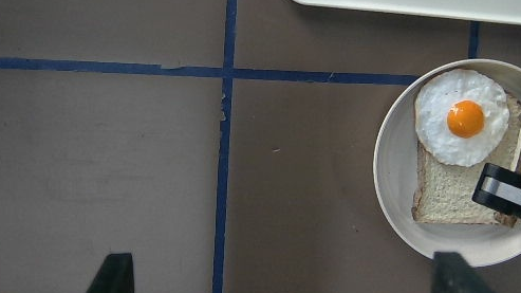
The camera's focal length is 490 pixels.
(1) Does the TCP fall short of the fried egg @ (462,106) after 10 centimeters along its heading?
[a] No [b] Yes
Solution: b
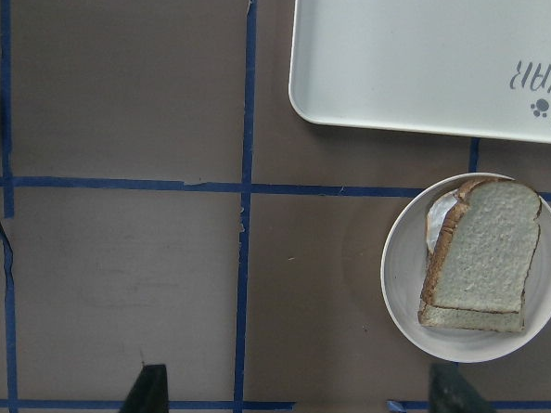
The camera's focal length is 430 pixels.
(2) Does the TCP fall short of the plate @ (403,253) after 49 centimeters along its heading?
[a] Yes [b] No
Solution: b
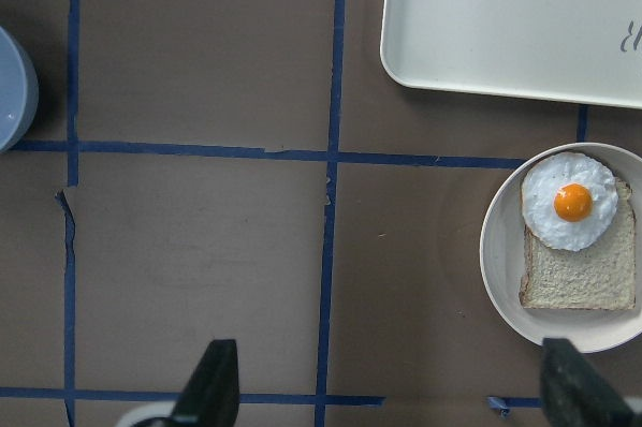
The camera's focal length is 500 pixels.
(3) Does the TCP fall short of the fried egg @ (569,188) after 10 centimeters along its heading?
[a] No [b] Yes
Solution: b
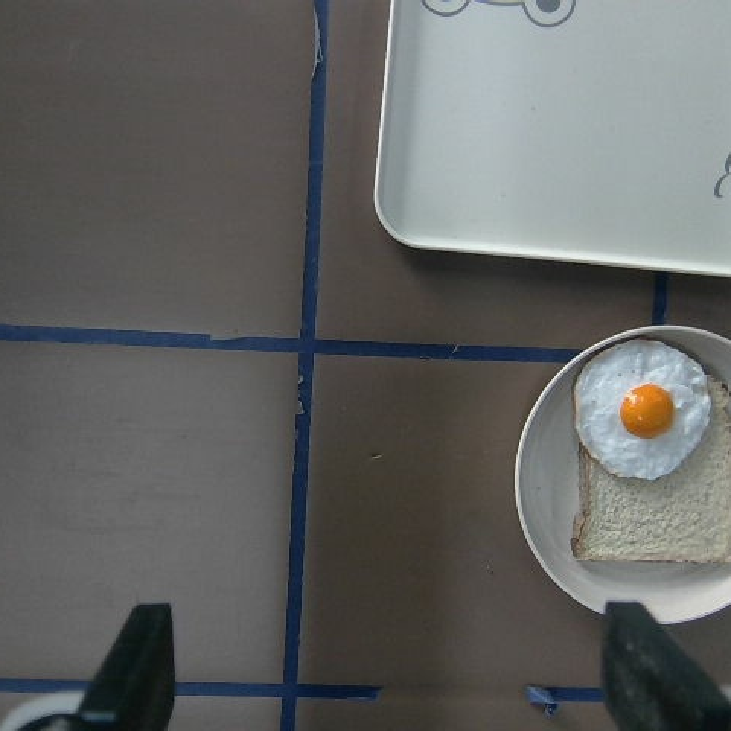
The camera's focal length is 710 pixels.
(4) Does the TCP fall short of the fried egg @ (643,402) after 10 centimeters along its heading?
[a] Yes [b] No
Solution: a
